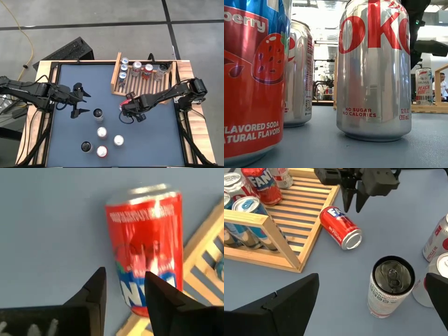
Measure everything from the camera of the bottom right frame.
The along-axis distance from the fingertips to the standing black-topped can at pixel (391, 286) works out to 7 centimeters.
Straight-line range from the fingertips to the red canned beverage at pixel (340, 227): 26 centimeters.
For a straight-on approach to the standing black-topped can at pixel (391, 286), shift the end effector 3 centimeters right and 5 centimeters down.
